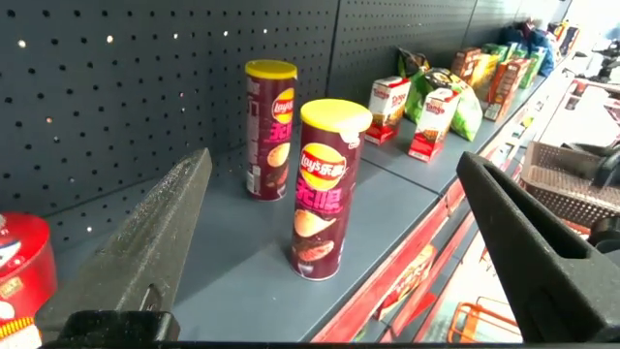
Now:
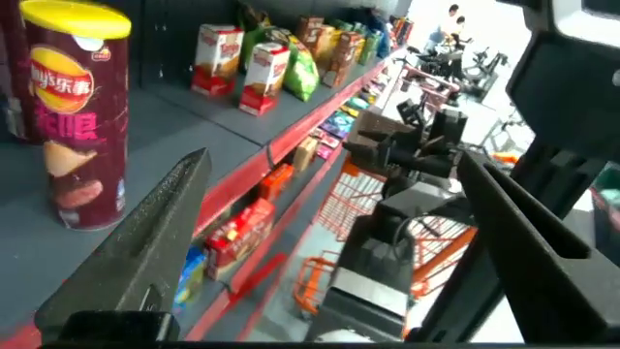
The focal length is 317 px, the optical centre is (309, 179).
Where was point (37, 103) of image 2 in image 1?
[301, 181]
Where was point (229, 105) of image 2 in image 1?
[398, 151]
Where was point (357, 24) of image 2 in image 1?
[513, 45]
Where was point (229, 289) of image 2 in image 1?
[391, 331]
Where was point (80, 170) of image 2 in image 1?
[322, 232]
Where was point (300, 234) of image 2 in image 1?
[451, 273]
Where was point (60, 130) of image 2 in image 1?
[315, 202]
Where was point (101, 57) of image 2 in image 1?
[353, 145]
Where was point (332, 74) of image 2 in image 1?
[496, 107]
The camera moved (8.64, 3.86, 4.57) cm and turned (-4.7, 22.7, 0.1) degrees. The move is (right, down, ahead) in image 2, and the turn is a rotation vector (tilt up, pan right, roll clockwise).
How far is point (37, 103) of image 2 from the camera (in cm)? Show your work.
Same point in image 1: (301, 181)
Lens distortion: small
Without the rotation = (301, 181) rotated by (4.7, -22.7, -0.1) degrees = (167, 154)
Disparity in x = 167 - 37 = 130 px
Pixels from centre = 167 - 309 = -142 px
Depth = (focal length · move right - pixels from centre · move ahead) / disparity = (317 · 8.64 - (-142) · 4.57) / 130 = (2738.88 - (-648.94)) / 130 = 3387.82 / 130 = 26.1 cm
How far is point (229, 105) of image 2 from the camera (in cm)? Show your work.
Same point in image 1: (398, 151)
Lens distortion: small
Without the rotation = (398, 151) rotated by (4.7, -22.7, -0.1) degrees = (270, 125)
Disparity in x = 270 - 229 = 41 px
Pixels from centre = 270 - 309 = -39 px
Depth = (focal length · move right - pixels from centre · move ahead) / disparity = (317 · 8.64 - (-39) · 4.57) / 41 = (2738.88 - (-178.23)) / 41 = 2917.11 / 41 = 71.1 cm
